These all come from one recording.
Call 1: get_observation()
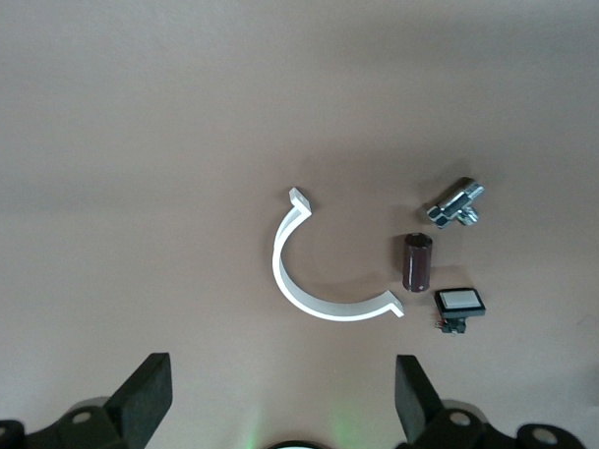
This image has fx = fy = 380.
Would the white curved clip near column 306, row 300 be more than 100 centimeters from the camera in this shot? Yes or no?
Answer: no
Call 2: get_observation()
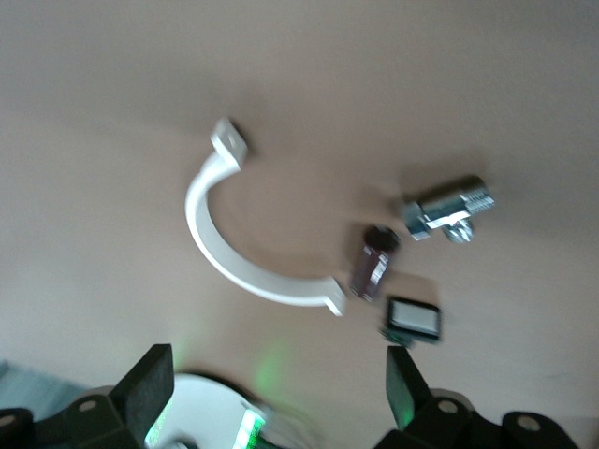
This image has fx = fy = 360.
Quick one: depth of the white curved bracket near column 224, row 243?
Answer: I'd estimate 34.3 centimeters.
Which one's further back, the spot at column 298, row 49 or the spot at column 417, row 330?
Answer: The spot at column 417, row 330 is further away.
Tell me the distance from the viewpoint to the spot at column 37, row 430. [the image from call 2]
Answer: About 10.0 centimeters from the camera.
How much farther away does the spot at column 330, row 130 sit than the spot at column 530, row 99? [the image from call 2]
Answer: Around 3.9 centimeters deeper.
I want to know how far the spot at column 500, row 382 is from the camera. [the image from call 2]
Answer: Its depth is about 40.4 centimeters.
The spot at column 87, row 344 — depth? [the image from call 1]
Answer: Estimated at 50.5 centimeters.
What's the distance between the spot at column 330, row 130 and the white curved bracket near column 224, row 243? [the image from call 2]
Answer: I'd say 15.6 centimeters.
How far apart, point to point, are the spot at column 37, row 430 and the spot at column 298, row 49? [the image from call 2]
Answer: roughly 21.1 centimeters
